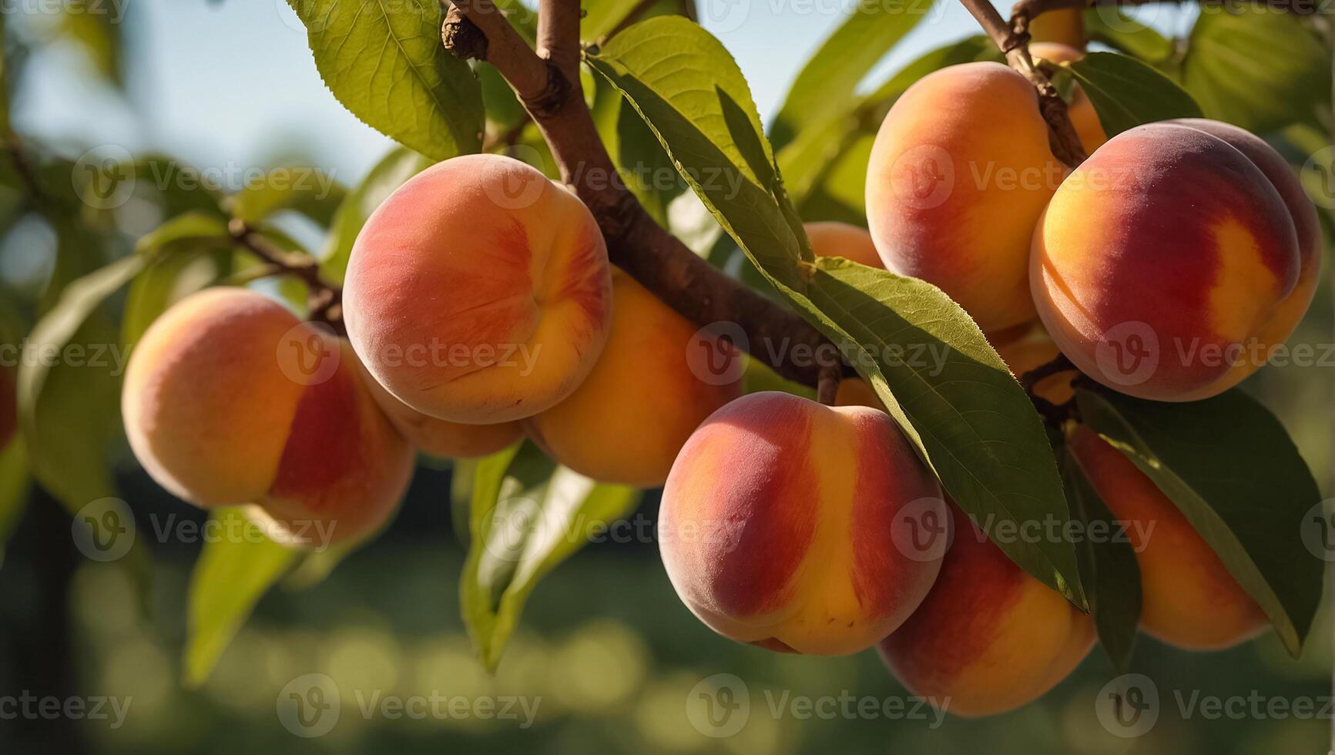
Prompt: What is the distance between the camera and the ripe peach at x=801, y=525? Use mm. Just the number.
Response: 353

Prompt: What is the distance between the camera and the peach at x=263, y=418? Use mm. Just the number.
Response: 435

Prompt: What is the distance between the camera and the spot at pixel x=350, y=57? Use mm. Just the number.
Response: 382

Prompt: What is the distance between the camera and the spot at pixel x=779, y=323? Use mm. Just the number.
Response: 394

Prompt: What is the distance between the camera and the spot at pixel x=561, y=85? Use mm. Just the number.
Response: 377

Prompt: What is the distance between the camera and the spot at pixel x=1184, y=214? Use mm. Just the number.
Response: 351

